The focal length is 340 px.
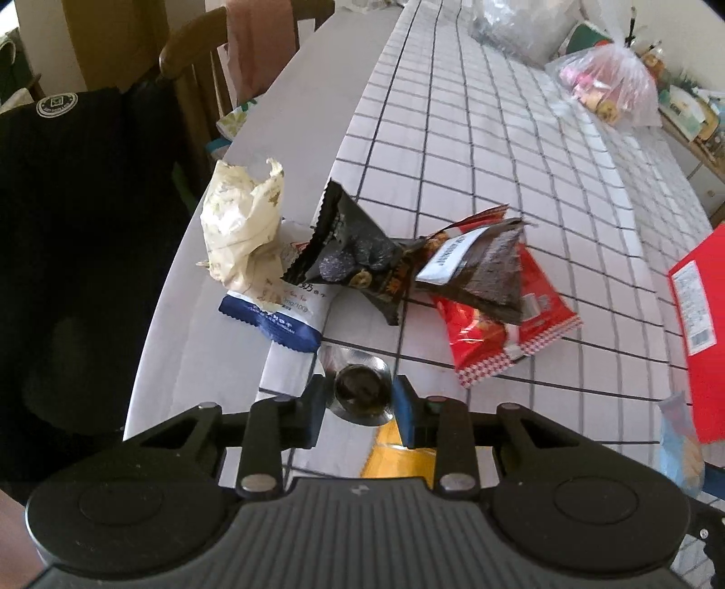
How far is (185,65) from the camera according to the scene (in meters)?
0.39

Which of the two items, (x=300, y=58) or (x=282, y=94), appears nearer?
(x=282, y=94)

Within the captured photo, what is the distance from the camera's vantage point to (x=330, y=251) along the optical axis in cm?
16.1

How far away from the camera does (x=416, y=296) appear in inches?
8.37

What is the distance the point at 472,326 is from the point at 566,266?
140mm

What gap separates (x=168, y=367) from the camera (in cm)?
17.3

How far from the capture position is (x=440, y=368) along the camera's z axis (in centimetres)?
19.3

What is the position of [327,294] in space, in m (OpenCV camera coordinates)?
(-0.018, -0.004, 0.187)

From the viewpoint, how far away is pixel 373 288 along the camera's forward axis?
6.75 inches

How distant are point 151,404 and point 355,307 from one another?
0.14 metres

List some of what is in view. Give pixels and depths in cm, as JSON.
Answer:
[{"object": "small silver-wrapped dark snack", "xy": [362, 392], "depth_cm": 14.7}, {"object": "yellow packet", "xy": [399, 458], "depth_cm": 15.2}, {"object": "wooden chair", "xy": [195, 68], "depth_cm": 43.0}]

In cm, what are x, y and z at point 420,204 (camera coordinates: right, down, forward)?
(4.7, -7.5, 24.9)

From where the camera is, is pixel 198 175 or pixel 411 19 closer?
pixel 411 19

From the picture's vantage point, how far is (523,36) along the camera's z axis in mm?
420

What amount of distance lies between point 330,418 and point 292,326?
0.05m

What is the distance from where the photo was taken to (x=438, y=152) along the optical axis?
28.2cm

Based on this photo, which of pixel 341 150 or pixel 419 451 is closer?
pixel 419 451

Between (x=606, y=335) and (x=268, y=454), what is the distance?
0.873 ft
